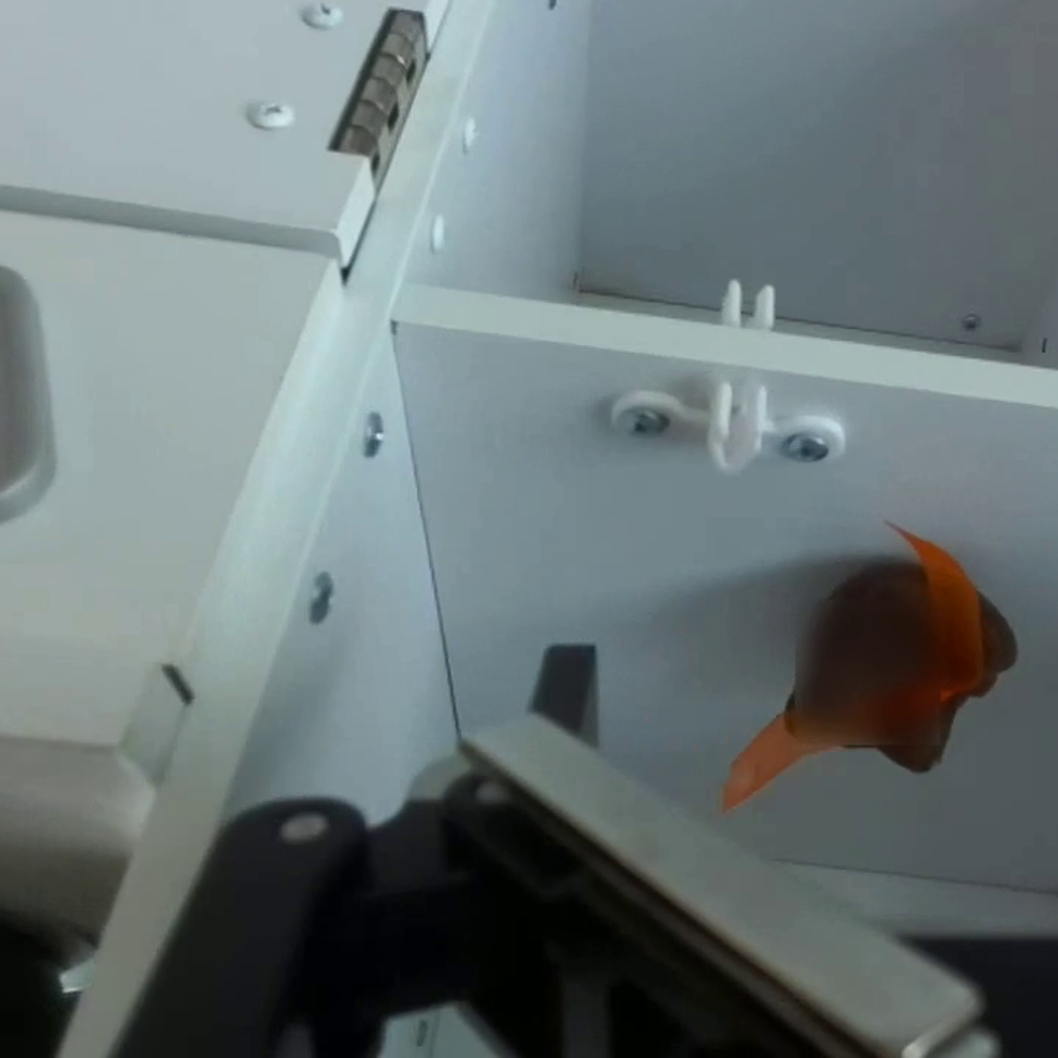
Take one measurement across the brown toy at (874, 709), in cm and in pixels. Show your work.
Physical size ≈ 3.7 cm
Edges: (801, 653), (940, 759)
Size in pixels = sqrt((940 - 801)^2 + (759 - 653)^2) = 175 px
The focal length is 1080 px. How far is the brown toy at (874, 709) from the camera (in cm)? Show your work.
Distance = focal length * physical size / size in pixels = 1080 * 3.7 / 175 = 22.8 cm
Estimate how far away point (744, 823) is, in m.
0.381
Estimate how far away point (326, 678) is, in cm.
17.4
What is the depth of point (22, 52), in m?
0.195
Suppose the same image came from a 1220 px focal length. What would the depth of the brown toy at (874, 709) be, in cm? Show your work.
Distance = focal length * physical size / size in pixels = 1220 * 3.7 / 175 = 25.8 cm
